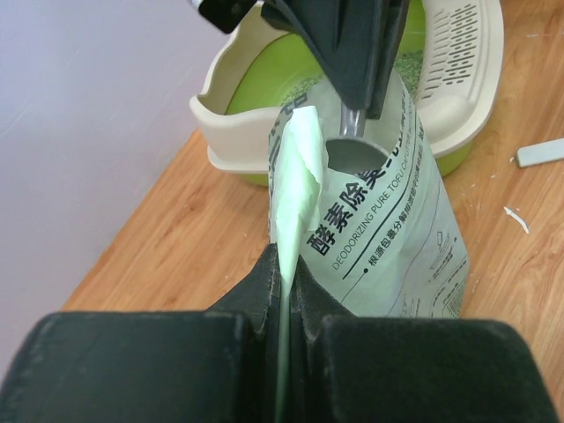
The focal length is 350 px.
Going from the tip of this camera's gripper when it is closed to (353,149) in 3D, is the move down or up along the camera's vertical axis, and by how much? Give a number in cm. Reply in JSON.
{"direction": "up", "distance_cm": 5.3}

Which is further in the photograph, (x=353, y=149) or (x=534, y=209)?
(x=534, y=209)

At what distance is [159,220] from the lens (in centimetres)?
61.3

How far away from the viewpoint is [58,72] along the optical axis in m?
0.521

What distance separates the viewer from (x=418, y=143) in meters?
0.190

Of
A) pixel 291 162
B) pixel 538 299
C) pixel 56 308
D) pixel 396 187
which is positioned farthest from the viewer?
pixel 56 308

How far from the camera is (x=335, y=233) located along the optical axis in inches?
6.30

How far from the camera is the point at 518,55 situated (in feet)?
1.383

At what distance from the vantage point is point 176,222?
0.585m

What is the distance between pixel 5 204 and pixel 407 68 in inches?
25.03

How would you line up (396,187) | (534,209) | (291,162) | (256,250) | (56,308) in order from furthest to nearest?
(56,308), (256,250), (534,209), (396,187), (291,162)

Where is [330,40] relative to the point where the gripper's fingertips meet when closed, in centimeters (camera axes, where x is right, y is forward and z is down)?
(2.4, 3.6, -11.3)

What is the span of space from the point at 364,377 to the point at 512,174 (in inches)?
15.57

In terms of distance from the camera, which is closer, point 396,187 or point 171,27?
point 396,187

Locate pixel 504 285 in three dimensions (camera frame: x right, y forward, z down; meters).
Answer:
(0.194, 0.305, 0.064)

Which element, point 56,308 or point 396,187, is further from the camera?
point 56,308

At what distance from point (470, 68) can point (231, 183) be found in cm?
36.9

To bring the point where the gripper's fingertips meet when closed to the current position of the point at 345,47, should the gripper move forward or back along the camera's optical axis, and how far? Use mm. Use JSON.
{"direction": "forward", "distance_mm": 33}

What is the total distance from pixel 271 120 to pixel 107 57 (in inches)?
15.09

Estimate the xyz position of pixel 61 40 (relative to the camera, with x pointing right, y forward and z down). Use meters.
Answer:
(-0.341, 0.512, -0.263)

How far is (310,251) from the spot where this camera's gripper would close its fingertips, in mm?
12

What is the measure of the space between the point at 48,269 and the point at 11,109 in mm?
266

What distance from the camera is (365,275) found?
0.175 m

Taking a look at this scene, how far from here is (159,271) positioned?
1.783 ft

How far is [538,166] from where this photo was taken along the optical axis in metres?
0.343

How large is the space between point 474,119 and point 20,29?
595 millimetres

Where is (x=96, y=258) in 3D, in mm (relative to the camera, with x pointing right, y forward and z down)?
(-361, 645, 83)
